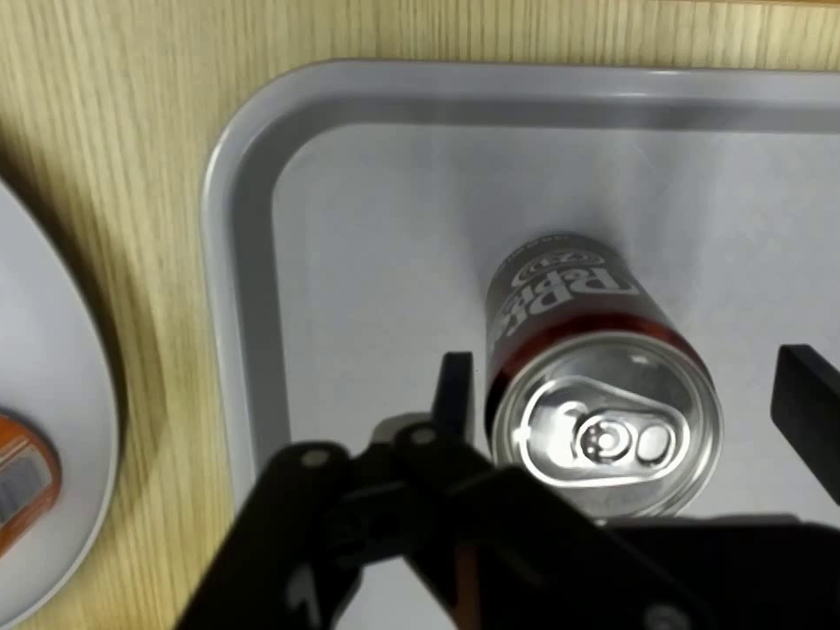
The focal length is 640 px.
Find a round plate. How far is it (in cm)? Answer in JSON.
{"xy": [24, 364], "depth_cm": 25.0}
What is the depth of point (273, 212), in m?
0.235
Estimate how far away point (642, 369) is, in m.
0.144
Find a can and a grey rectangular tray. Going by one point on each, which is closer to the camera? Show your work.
Can: at (604, 416), depth ≈ 14.7 cm
Grey rectangular tray: at (822, 206), depth ≈ 23.7 cm
Compare the depths: 14.7 < 23.7
Closer to the camera: can
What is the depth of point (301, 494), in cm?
10.0
